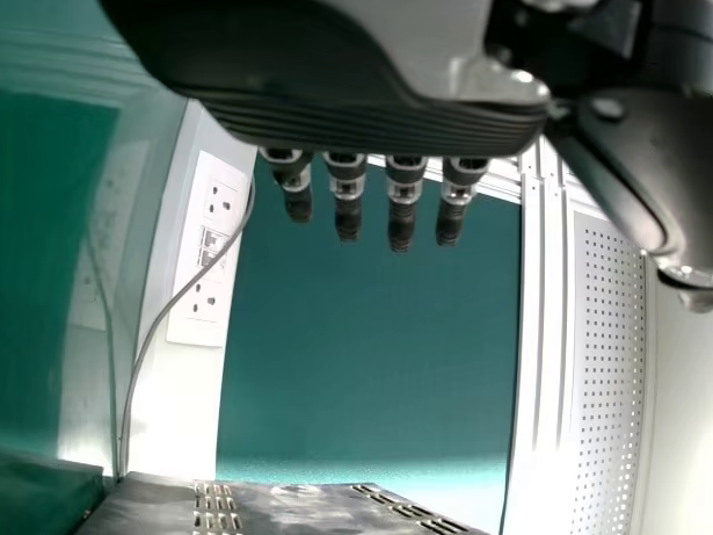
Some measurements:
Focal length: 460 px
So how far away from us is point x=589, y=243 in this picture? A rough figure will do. 30 inches from the camera.
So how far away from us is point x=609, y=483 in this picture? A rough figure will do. 28 inches from the camera.
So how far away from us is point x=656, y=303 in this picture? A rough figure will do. 31 inches from the camera.
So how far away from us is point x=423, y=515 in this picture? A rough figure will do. 11 inches from the camera.
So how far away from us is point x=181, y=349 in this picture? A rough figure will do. 18 inches from the camera.
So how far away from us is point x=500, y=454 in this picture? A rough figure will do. 25 inches from the camera.
